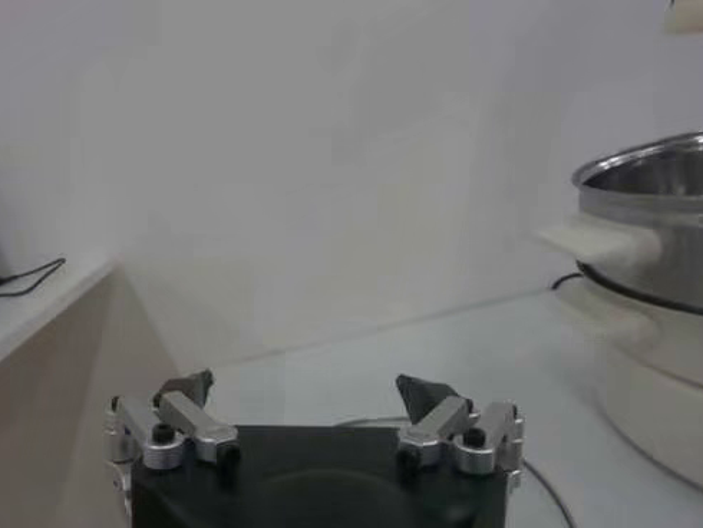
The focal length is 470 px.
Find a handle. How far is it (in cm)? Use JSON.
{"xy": [603, 243], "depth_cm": 31.8}
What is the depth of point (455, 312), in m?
0.692
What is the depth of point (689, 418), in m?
0.328
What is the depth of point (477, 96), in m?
0.611
